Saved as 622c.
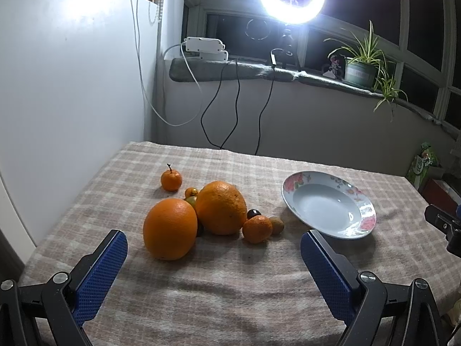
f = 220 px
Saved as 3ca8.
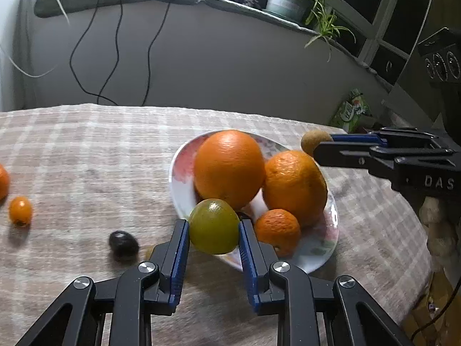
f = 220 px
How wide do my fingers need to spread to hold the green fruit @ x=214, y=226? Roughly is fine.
Roughly 0.03 m.
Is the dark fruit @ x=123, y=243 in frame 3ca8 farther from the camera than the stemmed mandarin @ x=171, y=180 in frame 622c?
No.
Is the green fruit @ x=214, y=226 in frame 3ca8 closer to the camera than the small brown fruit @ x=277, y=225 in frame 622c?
Yes.
